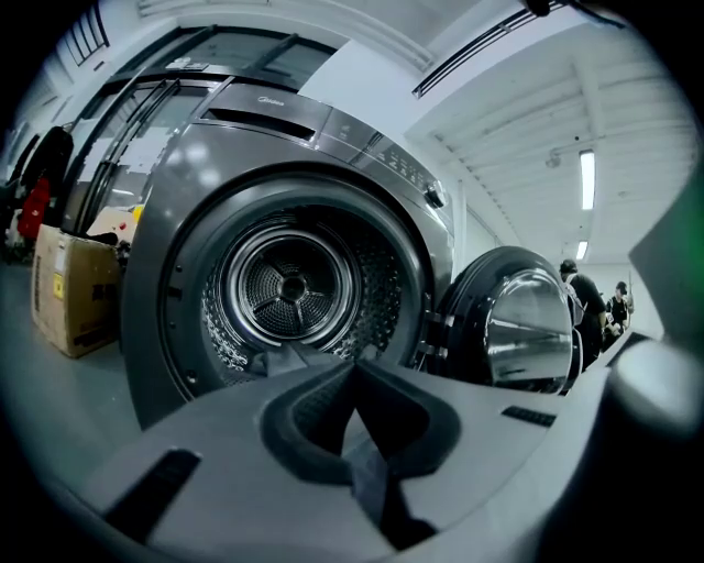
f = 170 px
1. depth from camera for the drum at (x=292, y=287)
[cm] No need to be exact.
Roughly 66 centimetres.
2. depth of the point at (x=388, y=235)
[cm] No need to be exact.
About 30 centimetres.
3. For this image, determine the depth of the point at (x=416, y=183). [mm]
Depth: 306 millimetres.
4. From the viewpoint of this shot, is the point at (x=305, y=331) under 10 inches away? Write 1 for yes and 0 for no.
0
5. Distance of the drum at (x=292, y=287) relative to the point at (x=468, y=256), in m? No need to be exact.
Roughly 2.60 metres.
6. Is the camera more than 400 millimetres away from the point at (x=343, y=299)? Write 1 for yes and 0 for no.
1
